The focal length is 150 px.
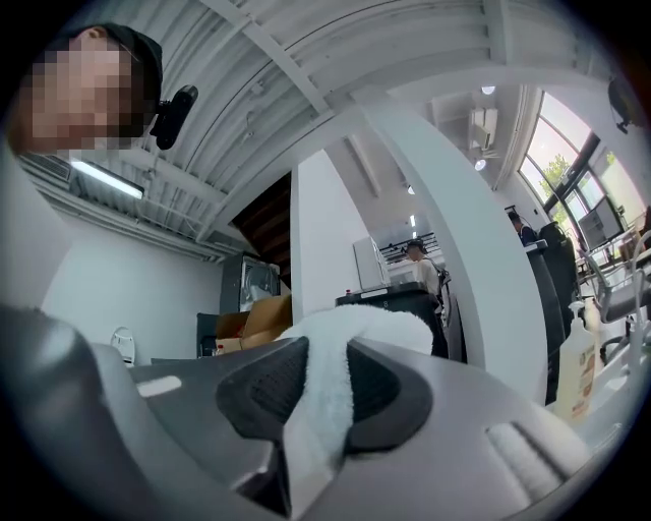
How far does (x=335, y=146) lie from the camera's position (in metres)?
4.47

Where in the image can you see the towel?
[328,408]

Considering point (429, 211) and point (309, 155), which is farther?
point (309, 155)

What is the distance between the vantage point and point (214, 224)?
204.1 cm

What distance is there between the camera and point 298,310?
35.72 inches

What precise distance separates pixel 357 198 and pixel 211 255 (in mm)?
5920

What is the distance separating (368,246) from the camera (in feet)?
6.62

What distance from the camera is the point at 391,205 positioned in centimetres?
593.0

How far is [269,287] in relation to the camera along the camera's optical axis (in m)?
1.76

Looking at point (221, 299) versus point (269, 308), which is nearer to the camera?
point (269, 308)

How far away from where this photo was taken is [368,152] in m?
4.67

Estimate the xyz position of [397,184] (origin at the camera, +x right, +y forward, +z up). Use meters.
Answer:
(2.968, 5.614, 3.085)

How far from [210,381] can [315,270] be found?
109.0 cm

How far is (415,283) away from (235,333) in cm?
129.9

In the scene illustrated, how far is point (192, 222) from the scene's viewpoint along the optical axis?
7.218 feet

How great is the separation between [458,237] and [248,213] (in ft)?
8.05

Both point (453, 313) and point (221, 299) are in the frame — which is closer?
point (453, 313)

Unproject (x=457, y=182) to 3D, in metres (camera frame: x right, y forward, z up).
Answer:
(0.453, 0.397, 0.264)
